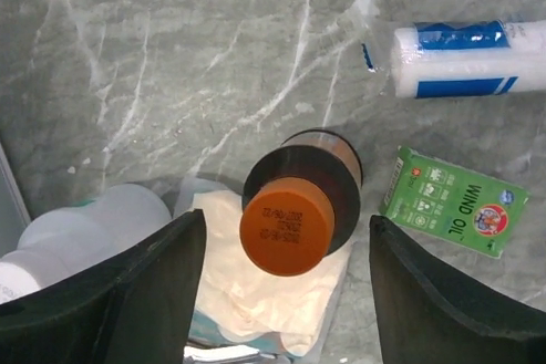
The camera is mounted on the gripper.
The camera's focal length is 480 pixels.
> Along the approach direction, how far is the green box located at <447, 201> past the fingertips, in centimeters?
Around 4.5 centimeters.
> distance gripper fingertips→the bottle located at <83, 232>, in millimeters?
Around 90 millimeters.
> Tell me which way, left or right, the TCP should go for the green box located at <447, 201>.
Right.
